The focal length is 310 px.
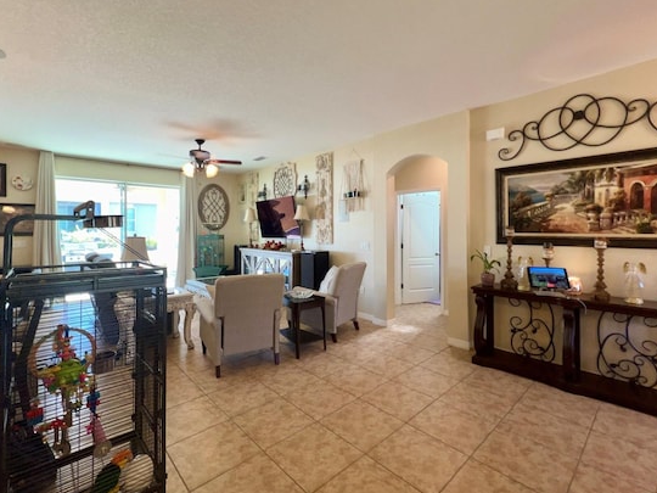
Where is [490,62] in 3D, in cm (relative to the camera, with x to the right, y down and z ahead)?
(132, -150, 247)

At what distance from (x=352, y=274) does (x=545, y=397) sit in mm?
2152

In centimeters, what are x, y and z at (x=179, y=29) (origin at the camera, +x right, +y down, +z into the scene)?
(-100, -146, 200)

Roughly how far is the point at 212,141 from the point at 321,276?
2.76 m

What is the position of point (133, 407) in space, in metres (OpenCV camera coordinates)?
(-0.96, 0.78, 1.57)

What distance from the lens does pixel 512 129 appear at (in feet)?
10.7

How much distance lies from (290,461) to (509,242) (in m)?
2.76

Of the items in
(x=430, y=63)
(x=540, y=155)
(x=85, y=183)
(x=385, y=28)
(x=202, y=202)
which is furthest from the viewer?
(x=202, y=202)

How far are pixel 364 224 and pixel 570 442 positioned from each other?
3.28 meters

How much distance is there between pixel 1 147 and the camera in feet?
16.1

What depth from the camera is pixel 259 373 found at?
10.3 ft

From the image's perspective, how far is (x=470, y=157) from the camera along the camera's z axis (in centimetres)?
356

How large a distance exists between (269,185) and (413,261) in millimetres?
3378

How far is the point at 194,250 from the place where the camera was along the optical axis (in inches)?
271

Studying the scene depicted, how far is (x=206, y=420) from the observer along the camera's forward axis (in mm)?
2388

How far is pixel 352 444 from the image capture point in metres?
2.12

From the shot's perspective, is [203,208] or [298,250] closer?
[298,250]

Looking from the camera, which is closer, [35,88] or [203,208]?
[35,88]

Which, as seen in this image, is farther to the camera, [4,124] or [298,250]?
[298,250]

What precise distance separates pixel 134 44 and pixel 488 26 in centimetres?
248

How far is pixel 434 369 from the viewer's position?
10.5 feet

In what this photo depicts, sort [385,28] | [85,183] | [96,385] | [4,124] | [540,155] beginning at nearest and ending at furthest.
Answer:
[96,385]
[385,28]
[540,155]
[4,124]
[85,183]

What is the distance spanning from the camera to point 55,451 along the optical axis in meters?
1.19
